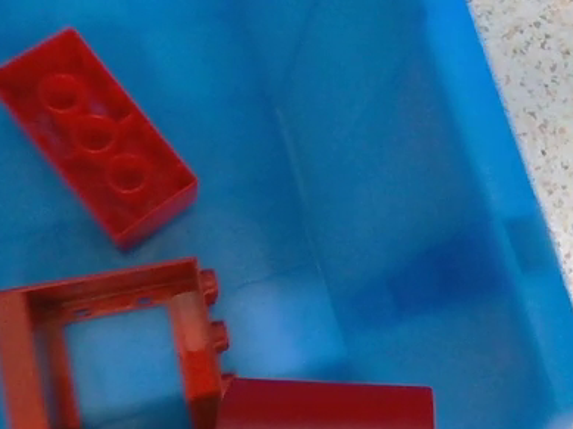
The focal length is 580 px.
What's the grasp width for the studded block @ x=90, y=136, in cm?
3.2 cm
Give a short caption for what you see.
Red toy pieces in a blue bin
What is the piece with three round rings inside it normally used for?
It is a toy brick, normally used for snapping together with others to build things.
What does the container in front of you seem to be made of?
It seems to be made of smooth plastic.
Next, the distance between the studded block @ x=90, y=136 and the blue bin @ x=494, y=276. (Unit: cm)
13.0 cm
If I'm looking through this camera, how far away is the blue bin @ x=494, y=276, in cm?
11.5 cm
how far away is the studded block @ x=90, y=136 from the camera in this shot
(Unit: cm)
17.7 cm
